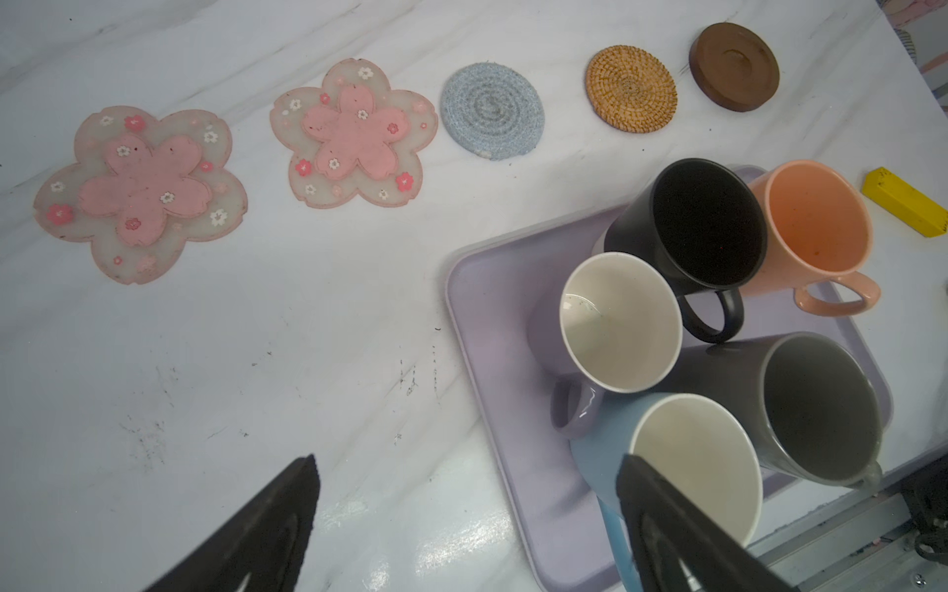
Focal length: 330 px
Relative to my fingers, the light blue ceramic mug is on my right.
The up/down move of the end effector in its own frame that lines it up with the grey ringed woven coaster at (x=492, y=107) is 9 centimeters up.
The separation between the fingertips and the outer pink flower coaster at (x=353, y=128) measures 32 centimeters.
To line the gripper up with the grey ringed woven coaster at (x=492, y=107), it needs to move 2 centimeters to the right.
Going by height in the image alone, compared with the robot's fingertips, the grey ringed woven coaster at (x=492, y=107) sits higher.
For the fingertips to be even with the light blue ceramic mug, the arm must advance 10 centimeters.
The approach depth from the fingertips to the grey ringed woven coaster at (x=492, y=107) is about 32 centimeters.
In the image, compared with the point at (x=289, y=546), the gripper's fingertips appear higher.
